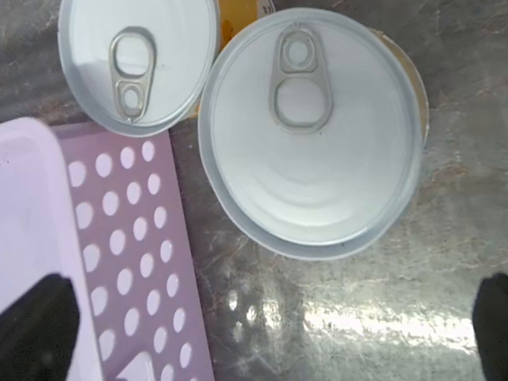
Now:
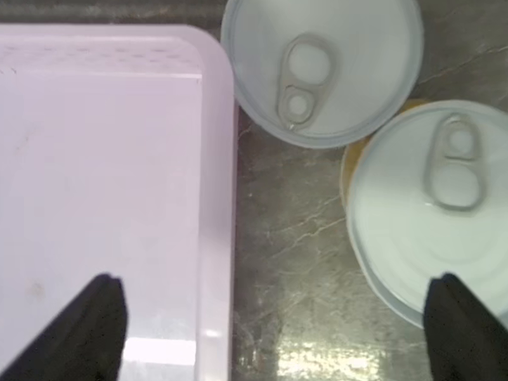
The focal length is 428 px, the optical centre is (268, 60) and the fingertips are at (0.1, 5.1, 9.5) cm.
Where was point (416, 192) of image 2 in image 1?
[266, 117]
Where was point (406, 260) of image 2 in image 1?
[273, 194]
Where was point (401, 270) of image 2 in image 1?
[271, 205]
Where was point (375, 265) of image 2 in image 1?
[246, 208]
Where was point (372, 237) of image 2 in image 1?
[236, 180]
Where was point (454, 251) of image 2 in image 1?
[313, 171]
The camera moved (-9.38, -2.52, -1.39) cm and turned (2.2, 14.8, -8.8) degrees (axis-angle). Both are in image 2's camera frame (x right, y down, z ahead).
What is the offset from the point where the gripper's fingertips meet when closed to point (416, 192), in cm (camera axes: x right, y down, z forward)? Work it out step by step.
Match in image 1: (266, 117)
Lens distortion: small
Without the rotation = (266, 117) rotated by (-2.2, -14.8, 8.8) degrees = (142, 127)
Shift in x = 142 − 416 = -274 px
Pixels from centre = 142 − 268 = -126 px
Depth = (focal length × move right − pixels from centre × move ahead) ÷ shift = (428 × (-9.38) − (-126) × (-1.39)) ÷ (-274) = (-4014.64 − 175.14) ÷ (-274) = -4189.78 ÷ (-274) = 15.3 cm
Right of the camera ≈ 5.3 cm
Down from the camera ≈ 4.4 cm
Offset = (right, down, depth) − fingertips = (5.3, 4.4, 15.3) − (0.1, 5.1, 9.5) = (5.2, -0.7, 5.8) cm
Between the fingers? no
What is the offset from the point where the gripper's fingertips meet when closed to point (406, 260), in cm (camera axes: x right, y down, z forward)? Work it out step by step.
Match in image 1: (273, 194)
Lens distortion: small
Without the rotation = (273, 194) rotated by (-2.2, -14.8, 8.8) degrees = (137, 208)
Shift in x = 137 − 406 = -269 px
Pixels from centre = 137 − 268 = -131 px
Depth = (focal length × move right − pixels from centre × move ahead) ÷ shift = (428 × (-9.38) − (-131) × (-1.39)) ÷ (-269) = (-4014.64 − 182.09) ÷ (-269) = -4196.73 ÷ (-269) = 15.6 cm
Right of the camera ≈ 5.0 cm
Down from the camera ≈ 6.8 cm
Offset = (right, down, depth) − fingertips = (5.0, 6.8, 15.6) − (0.1, 5.1, 9.5) = (4.9, 1.7, 6.1) cm
Between the fingers? no
